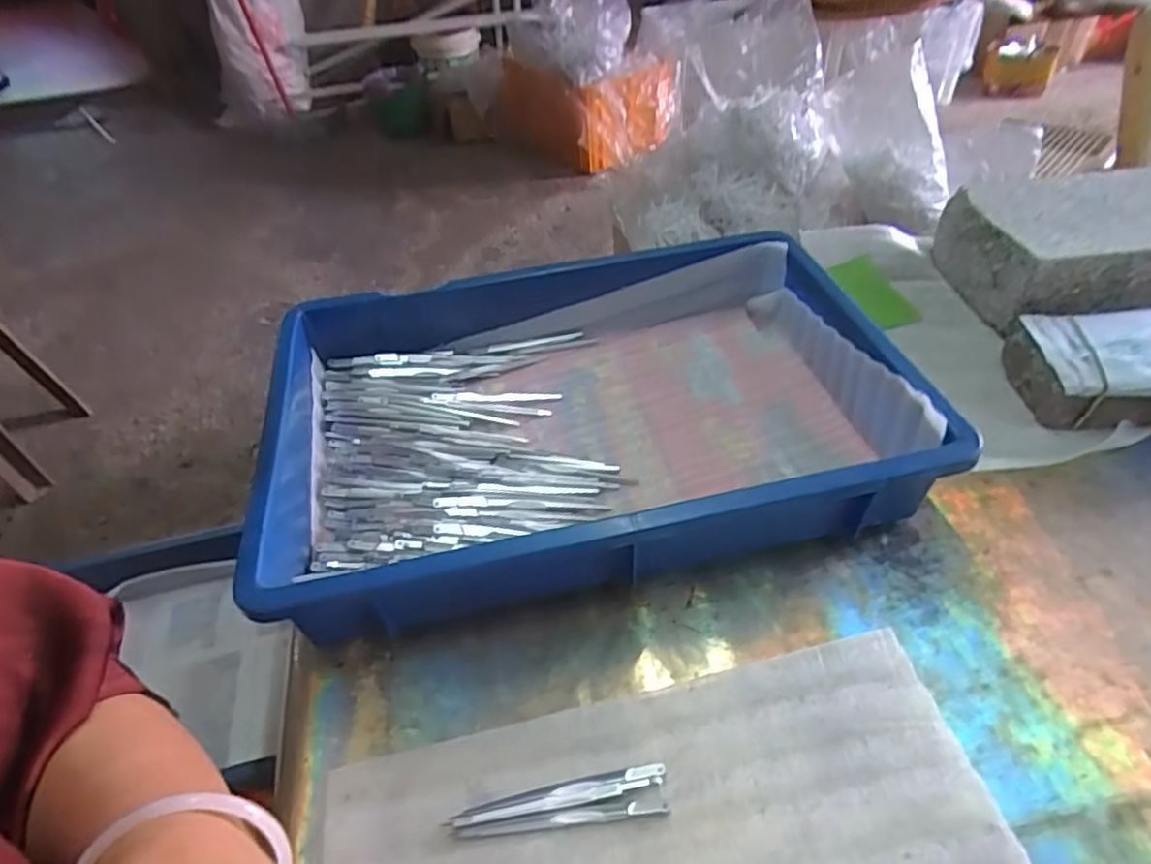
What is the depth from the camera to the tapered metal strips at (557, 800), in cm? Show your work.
Opposite edges: (446, 820), (661, 789)
True size across the line of sight ≈ 10.8 cm
Apparent size = √((661 − 446)² + (820 − 789)²) = 217 px
Focal length ≈ 680 px
Depth = focal length × true size ÷ apparent size = 680 × 10.8 ÷ 217 = 33.8 cm
